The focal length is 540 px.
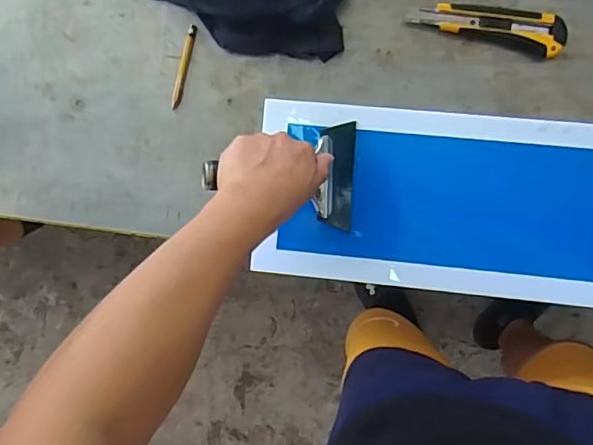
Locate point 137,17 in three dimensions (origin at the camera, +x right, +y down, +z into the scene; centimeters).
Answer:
(-18.6, -24.0, 63.4)

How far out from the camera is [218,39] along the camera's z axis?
614 millimetres

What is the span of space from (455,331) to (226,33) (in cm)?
100.5

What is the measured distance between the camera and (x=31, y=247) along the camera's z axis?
141.8 centimetres

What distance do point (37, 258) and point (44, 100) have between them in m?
0.899

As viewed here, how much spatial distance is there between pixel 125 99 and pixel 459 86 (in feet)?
1.263

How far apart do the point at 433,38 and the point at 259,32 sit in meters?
0.194

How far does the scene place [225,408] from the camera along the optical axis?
1418 mm

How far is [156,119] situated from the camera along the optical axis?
639mm

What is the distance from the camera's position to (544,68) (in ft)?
1.944

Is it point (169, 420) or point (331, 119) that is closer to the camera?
point (331, 119)

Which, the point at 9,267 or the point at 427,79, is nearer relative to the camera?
the point at 427,79

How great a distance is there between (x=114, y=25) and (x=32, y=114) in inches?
5.76

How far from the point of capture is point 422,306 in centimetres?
135.5

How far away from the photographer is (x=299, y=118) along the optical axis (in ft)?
2.033

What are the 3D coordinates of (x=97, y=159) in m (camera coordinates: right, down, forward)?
(-0.238, -0.075, 0.646)

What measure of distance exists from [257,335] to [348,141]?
88.1 centimetres

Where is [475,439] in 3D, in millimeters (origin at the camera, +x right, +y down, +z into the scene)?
(130, 158, 392)

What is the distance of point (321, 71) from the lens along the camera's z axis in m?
0.617

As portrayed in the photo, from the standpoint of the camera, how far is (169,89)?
634 millimetres
